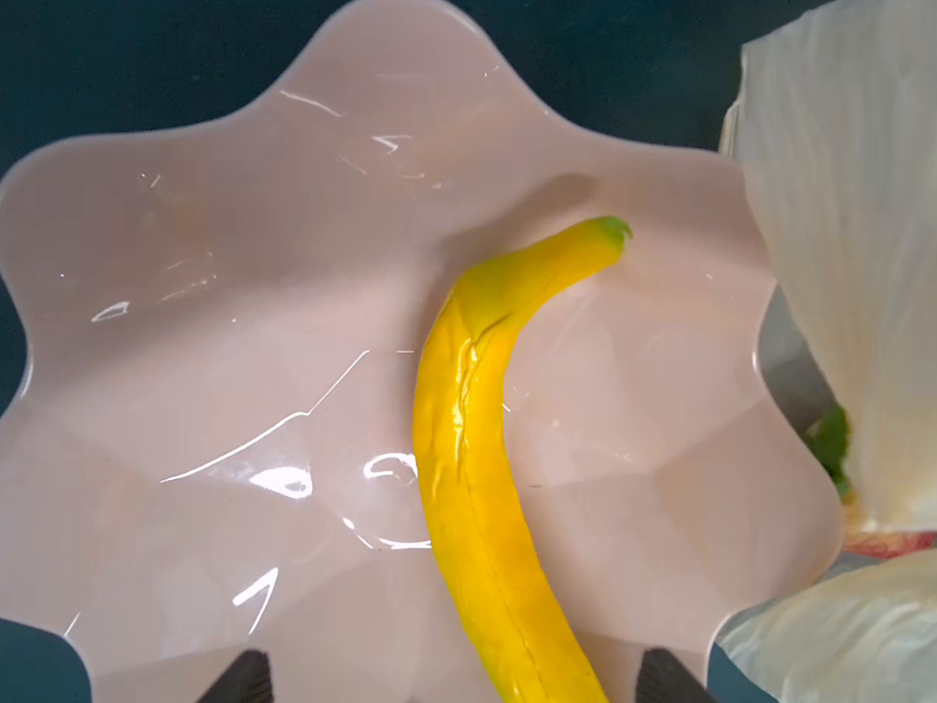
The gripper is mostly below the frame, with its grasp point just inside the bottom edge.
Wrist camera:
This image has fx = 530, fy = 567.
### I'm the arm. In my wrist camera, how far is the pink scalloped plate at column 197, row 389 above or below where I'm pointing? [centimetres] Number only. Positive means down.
-1

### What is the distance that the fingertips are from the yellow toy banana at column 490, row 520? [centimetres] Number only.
9

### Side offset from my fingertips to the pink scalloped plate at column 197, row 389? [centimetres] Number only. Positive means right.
-8

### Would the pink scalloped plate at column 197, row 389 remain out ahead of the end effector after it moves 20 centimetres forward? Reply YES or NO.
NO

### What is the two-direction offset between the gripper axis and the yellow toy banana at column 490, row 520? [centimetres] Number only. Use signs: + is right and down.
[1, 3]

